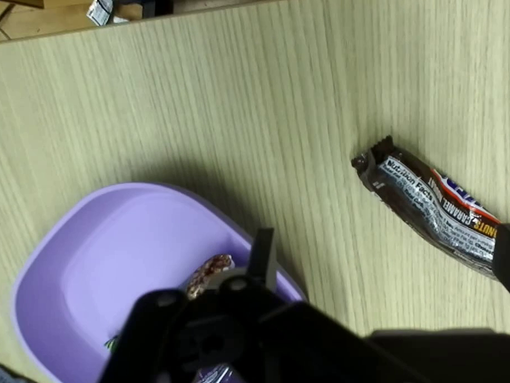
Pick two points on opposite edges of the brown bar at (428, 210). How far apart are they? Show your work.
Physical size ≈ 3.8 cm
Opposite edges: (413, 229), (454, 181)
Size in the image = √((454 − 413)² + (229 − 181)²) = 63 px
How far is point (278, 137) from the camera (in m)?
0.25
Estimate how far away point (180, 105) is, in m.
0.25
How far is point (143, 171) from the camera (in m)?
0.26
